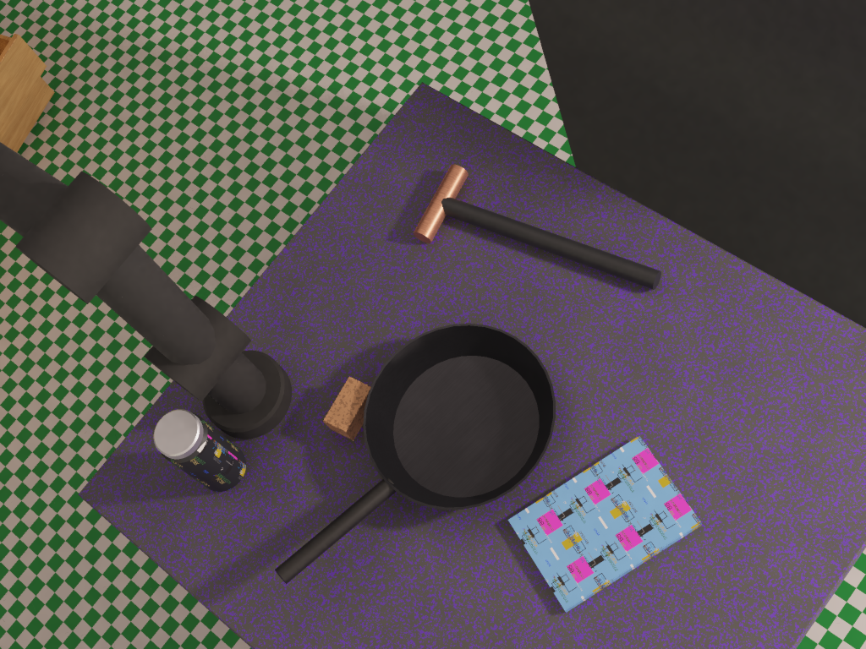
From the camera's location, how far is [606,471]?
1.496 m

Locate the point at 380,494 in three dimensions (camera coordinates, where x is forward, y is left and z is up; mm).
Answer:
(1517, 63, -204)

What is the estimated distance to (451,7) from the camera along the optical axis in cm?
266.2

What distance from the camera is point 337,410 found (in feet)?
5.215

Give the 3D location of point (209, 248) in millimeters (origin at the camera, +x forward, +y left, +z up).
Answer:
(2567, 454, 155)

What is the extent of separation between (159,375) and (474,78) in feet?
2.854

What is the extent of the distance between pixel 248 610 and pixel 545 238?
59.6 cm

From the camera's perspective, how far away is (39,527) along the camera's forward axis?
2.404 meters

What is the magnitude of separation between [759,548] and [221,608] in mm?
649

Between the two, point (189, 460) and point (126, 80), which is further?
point (126, 80)

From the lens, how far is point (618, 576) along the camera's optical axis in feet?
4.744

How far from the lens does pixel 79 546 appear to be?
2367 millimetres

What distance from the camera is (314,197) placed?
255.3 cm

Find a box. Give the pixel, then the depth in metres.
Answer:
(348,409), 1.586 metres

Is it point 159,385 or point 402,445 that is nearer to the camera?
point 402,445

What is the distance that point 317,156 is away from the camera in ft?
8.503

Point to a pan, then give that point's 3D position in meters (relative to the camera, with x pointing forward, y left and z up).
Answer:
(448, 426), at (1.577, -0.019, -0.127)

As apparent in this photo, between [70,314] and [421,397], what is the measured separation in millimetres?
1228

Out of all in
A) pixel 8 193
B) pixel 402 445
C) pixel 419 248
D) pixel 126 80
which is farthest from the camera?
pixel 126 80
